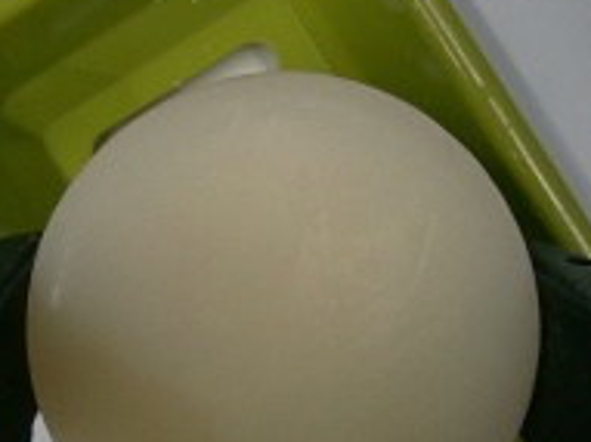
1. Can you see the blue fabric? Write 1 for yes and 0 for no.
0
